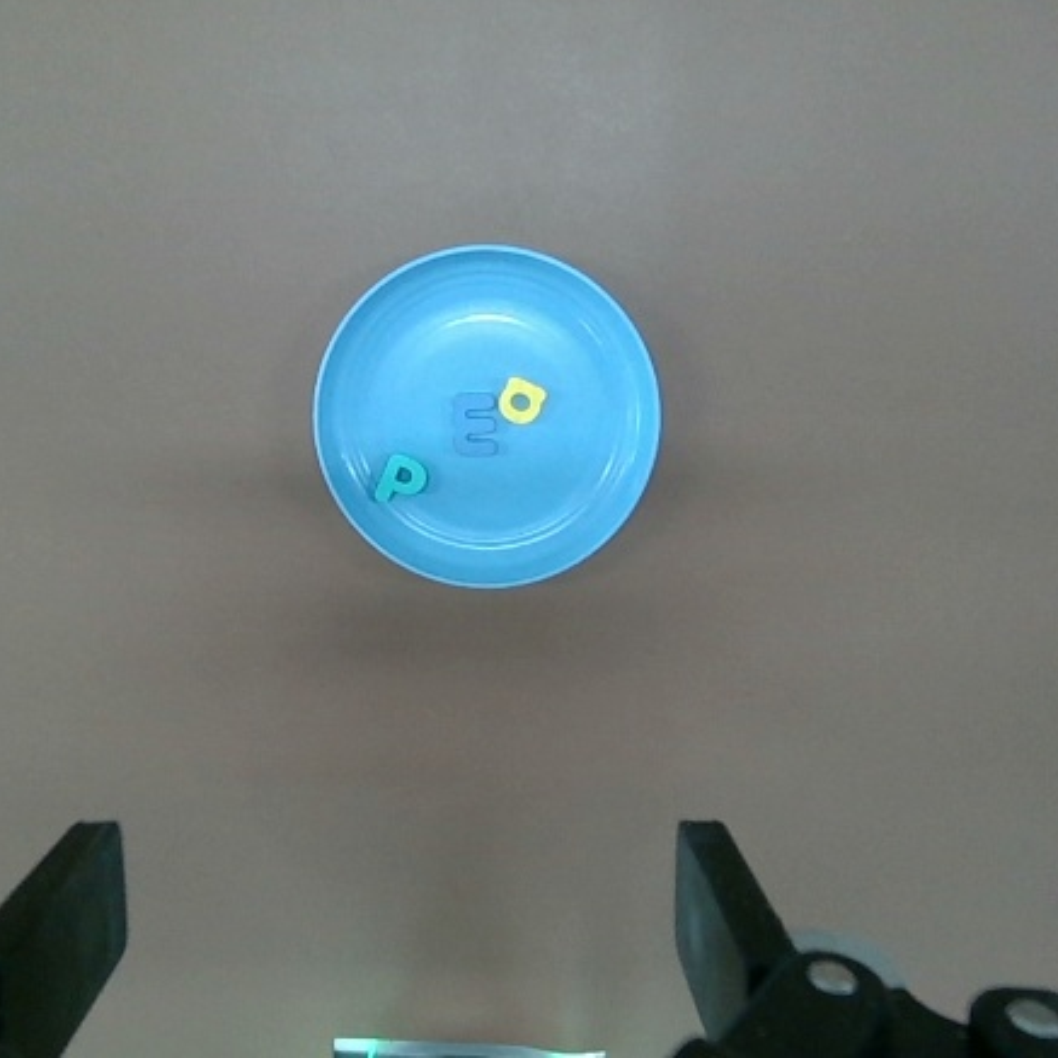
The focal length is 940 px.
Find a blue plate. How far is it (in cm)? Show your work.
Pixel: (485, 386)
Edges: (315, 416), (659, 416)
Apparent size = 659 - 315 = 344 px
True size ~ 19.5 cm
Distance = focal length * true size / apparent size = 940 * 19.5 / 344 = 53.3 cm
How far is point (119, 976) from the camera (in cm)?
65.8
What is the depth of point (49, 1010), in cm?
12.4
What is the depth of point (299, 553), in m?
0.58
